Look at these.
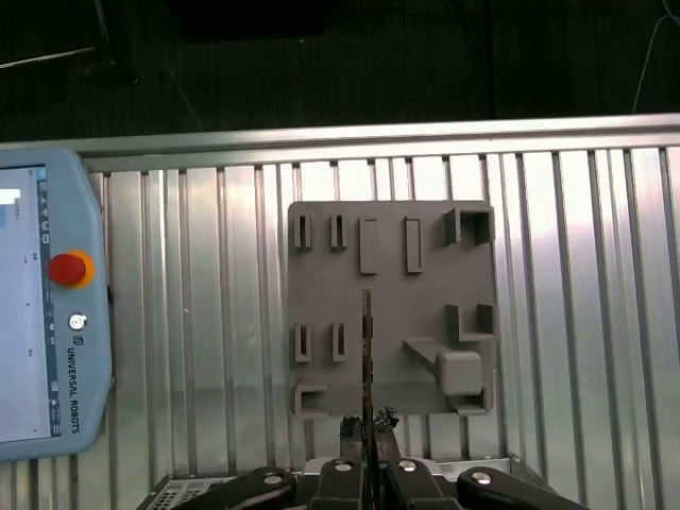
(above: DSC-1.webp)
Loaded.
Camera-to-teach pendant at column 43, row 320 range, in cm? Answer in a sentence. The camera sees the teach pendant at column 43, row 320 at a depth of 39.8 cm.
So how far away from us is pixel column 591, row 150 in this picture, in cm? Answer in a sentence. The distance between the lens and pixel column 591, row 150 is 45.1 cm.
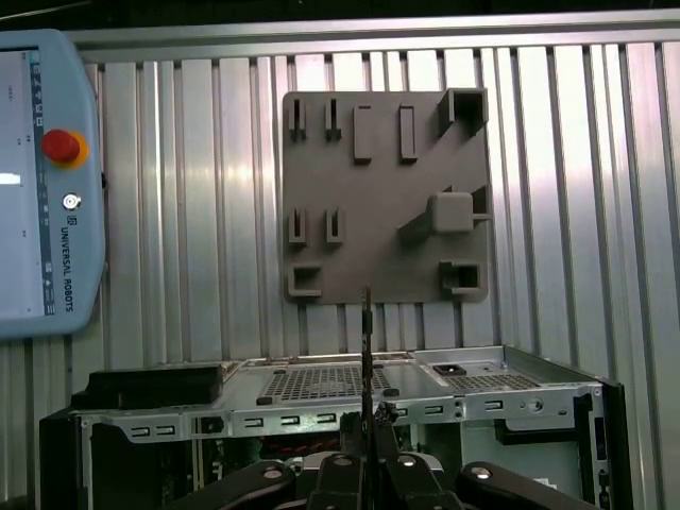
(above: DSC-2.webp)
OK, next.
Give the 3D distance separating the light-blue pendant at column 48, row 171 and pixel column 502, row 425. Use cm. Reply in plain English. Straight-line distance, the light-blue pendant at column 48, row 171 to pixel column 502, row 425: 44.5 cm.
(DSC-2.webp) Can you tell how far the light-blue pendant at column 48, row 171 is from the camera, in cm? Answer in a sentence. Looking through the camera, the light-blue pendant at column 48, row 171 is about 39.7 cm away.
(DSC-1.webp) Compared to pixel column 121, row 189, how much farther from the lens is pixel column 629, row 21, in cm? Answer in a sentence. The camera's distance to pixel column 629, row 21 is greater than its distance to pixel column 121, row 189 by 86.6 cm.
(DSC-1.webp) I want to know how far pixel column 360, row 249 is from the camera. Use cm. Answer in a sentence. Seen from the camera, pixel column 360, row 249 lies at a depth of 42.1 cm.
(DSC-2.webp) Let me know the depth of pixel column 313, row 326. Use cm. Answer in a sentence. The range from the camera to pixel column 313, row 326 is 42.4 cm.
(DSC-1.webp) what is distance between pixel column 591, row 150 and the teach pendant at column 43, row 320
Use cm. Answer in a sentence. The direct distance between pixel column 591, row 150 and the teach pendant at column 43, row 320 works out to 58.5 cm.
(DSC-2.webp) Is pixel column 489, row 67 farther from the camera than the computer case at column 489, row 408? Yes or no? Yes.
